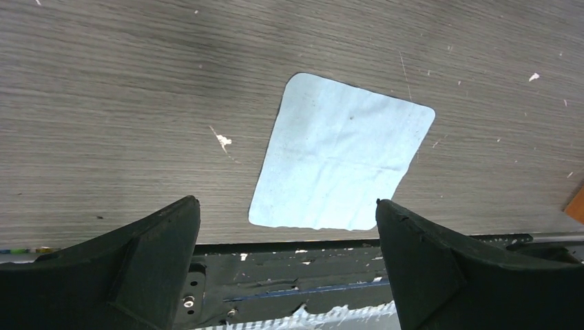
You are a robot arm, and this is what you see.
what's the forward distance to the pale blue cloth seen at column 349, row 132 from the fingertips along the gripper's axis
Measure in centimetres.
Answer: 9.3
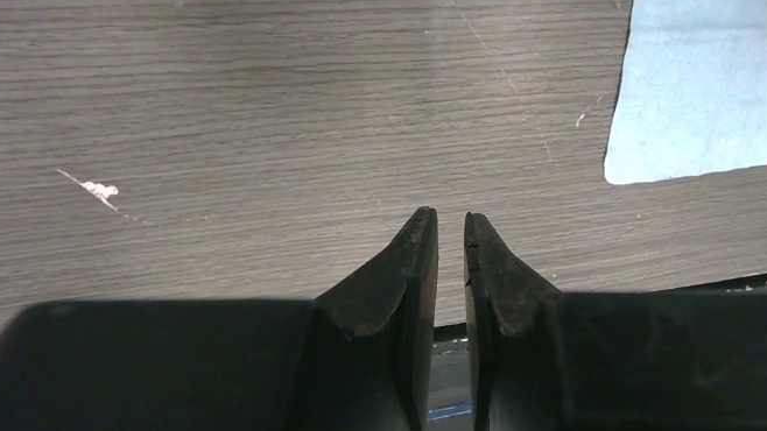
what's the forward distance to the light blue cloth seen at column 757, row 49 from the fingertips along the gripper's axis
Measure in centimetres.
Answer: 10.0
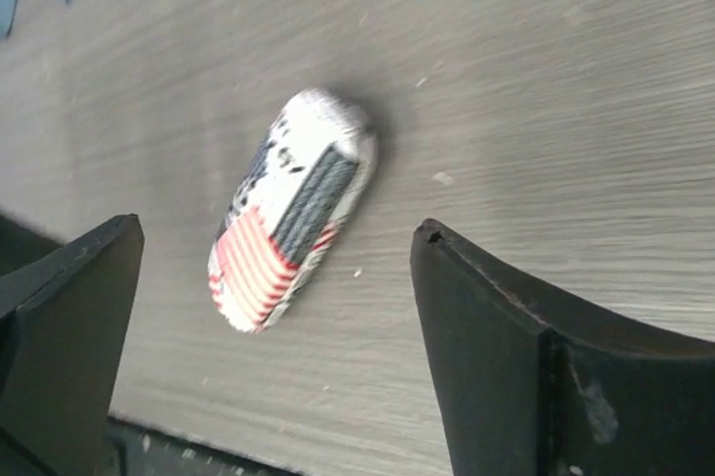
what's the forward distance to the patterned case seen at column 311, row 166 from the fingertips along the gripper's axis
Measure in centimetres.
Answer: 10.7
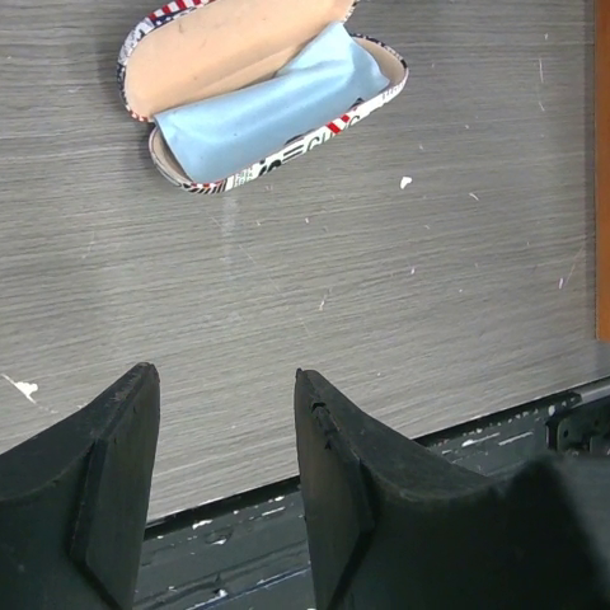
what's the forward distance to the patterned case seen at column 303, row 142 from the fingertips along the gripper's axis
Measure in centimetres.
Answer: 17.2
